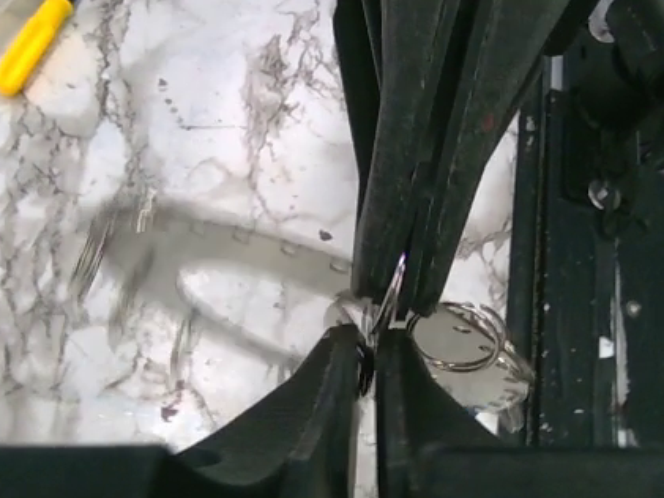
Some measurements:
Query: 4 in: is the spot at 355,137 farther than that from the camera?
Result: Yes.
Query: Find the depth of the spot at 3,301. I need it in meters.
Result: I'd say 0.375 m.
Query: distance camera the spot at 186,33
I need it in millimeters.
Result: Close to 472 mm.
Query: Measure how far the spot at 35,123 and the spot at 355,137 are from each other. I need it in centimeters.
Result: approx 34.5 cm
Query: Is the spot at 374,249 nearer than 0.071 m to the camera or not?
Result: No.
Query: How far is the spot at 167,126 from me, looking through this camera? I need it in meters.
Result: The depth is 0.440 m.
